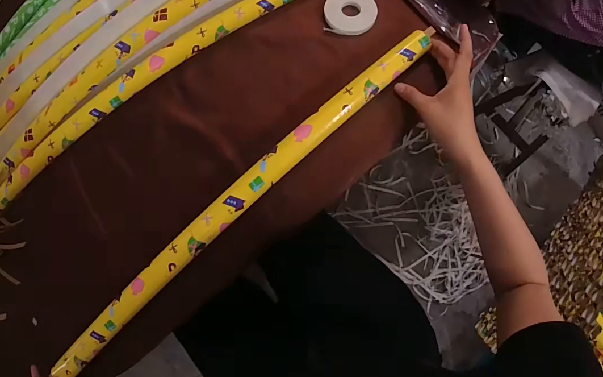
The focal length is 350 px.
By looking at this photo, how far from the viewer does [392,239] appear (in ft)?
3.739

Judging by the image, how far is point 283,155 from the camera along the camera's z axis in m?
0.368

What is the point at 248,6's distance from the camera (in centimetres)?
39.6

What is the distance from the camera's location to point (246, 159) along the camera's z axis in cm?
38.4

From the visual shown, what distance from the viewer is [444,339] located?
1073 mm

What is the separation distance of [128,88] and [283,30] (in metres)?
0.217

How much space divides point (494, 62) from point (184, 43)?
1.284 m

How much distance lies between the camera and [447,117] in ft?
1.139

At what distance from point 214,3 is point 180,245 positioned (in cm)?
28.9

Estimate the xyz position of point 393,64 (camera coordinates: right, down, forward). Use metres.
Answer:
(0.105, -0.144, 0.379)

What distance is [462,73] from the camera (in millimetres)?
346

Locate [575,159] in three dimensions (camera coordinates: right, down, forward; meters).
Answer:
(1.146, -0.084, 1.138)

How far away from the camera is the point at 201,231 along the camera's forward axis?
1.201 ft

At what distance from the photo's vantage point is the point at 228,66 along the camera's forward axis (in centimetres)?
41.3

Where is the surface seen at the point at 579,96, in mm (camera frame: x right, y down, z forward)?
(696, -217, 652)
